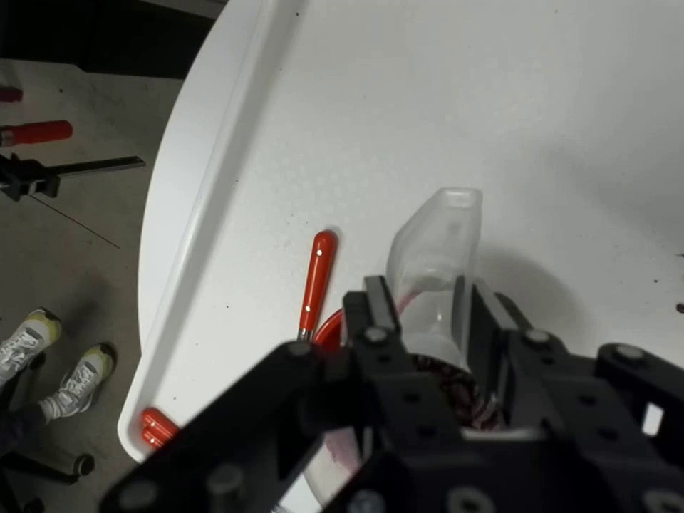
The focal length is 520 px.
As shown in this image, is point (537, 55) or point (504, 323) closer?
point (504, 323)

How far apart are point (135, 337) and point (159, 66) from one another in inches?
44.00

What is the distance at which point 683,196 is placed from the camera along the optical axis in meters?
0.334

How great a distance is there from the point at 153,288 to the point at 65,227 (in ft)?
4.073

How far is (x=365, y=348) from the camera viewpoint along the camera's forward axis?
0.124 m

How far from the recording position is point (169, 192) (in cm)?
47.6

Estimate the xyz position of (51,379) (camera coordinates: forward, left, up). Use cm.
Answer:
(177.1, 100.2, -42.4)

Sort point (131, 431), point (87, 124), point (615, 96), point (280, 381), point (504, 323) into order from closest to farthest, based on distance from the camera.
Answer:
point (280, 381), point (504, 323), point (615, 96), point (131, 431), point (87, 124)

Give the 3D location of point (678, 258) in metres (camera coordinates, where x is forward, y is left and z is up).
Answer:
(0.345, -0.217, -0.001)

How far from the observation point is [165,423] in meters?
0.545

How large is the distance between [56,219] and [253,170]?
138.5cm

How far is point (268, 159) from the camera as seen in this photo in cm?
42.8

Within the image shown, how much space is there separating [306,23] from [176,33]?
13.88 inches

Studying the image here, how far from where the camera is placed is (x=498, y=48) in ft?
1.141

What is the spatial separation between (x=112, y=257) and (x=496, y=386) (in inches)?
61.81

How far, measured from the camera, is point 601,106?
0.336 m

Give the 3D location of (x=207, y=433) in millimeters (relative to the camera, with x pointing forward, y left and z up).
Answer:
(91, 24, -31)

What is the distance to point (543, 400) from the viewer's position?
0.102 m

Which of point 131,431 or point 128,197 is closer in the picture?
point 131,431

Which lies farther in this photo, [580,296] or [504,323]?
[580,296]

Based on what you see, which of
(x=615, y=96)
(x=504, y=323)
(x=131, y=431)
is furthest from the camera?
(x=131, y=431)

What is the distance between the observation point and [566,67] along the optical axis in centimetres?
33.7

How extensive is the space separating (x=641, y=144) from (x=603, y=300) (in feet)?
0.349
